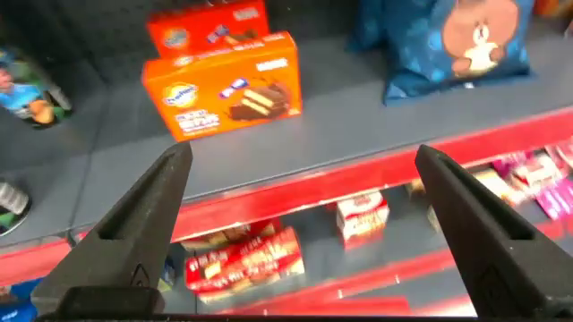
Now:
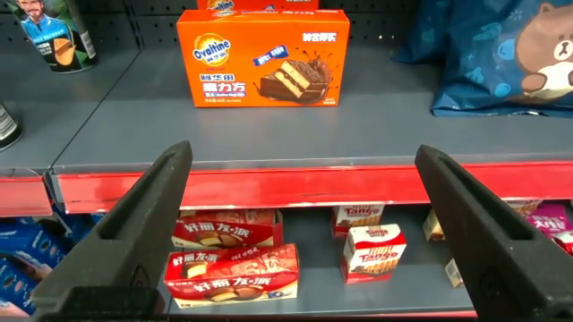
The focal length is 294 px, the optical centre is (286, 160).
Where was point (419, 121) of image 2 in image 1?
[374, 114]
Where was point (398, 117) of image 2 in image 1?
[356, 113]
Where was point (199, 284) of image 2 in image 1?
[217, 281]
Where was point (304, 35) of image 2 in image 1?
[258, 65]
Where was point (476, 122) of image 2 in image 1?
[422, 106]
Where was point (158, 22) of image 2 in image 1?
[120, 60]
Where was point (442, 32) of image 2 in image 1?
[381, 24]
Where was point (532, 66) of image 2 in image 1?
[457, 52]
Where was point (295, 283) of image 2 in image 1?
[300, 260]
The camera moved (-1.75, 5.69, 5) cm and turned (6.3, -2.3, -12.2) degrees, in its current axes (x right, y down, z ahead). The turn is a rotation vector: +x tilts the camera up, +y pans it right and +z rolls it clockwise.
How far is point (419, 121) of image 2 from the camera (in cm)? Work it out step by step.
Match in image 1: (374, 114)
Lens distortion: small
Corrected for the turn = (374, 114) rotated by (-6.3, 2.3, 12.2) degrees = (391, 167)
Shift in y = 167 - 121 = 46 px
Pixels from centre = 167 - 160 = 7 px
Depth = (focal length * move down - pixels from centre * move ahead) / shift = (294 * 5.69 - 7 * 5) / 46 = (1672.86 - 35) / 46 = 1637.86 / 46 = 35.6 cm
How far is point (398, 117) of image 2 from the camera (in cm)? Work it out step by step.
Match in image 1: (356, 113)
Lens distortion: small
Corrected for the turn = (356, 113) rotated by (-6.3, 2.3, 12.2) degrees = (373, 162)
Shift in y = 162 - 117 = 45 px
Pixels from centre = 162 - 160 = 2 px
Depth = (focal length * move down - pixels from centre * move ahead) / shift = (294 * 5.69 - 2 * 5) / 45 = (1672.86 - 10) / 45 = 1662.86 / 45 = 37.0 cm
